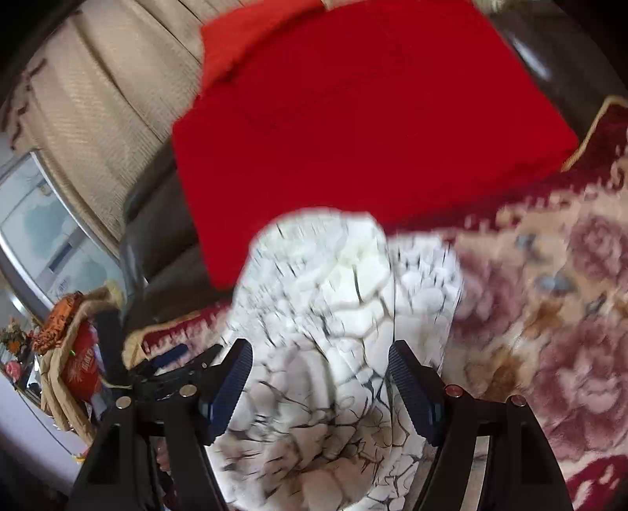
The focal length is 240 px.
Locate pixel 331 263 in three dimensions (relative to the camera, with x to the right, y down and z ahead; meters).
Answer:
(0.012, -0.011, 0.207)

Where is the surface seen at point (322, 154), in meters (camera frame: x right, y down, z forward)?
(0.008, -0.225, 0.407)

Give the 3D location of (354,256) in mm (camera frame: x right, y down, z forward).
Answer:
(30, -17, 196)

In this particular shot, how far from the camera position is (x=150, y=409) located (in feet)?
0.203

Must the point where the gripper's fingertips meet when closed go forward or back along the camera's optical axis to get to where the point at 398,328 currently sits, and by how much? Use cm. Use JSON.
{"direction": "forward", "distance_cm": 3.0}

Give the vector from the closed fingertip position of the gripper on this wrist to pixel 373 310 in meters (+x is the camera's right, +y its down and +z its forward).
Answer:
(0.038, -0.013, 0.038)

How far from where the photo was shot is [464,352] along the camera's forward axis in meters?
0.168

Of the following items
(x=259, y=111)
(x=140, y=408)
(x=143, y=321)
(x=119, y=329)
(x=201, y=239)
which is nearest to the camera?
(x=140, y=408)

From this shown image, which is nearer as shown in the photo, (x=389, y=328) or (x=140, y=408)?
(x=140, y=408)

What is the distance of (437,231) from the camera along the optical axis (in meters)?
0.301

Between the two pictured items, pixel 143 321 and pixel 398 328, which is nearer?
pixel 398 328

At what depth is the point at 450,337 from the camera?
0.605 feet

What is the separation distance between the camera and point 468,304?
19.9cm

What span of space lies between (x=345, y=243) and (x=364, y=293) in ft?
0.173

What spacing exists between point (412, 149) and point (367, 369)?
0.356m

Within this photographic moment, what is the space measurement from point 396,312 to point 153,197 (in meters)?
0.774

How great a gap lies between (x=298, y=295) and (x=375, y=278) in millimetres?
69

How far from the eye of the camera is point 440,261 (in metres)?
0.191

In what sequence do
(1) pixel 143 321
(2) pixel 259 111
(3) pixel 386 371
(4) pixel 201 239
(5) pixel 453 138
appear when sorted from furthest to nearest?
(1) pixel 143 321, (4) pixel 201 239, (2) pixel 259 111, (5) pixel 453 138, (3) pixel 386 371

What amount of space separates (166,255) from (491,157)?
848 mm

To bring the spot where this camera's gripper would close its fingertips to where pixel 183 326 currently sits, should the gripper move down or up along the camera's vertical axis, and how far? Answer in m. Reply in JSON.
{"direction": "down", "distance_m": 0.083}

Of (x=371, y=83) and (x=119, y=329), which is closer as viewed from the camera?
(x=119, y=329)

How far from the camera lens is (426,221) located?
333 millimetres

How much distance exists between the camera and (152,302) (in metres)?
0.689

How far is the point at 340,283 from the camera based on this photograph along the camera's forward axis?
0.628 feet

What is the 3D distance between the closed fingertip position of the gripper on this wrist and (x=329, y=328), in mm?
43

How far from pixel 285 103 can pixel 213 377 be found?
512 millimetres
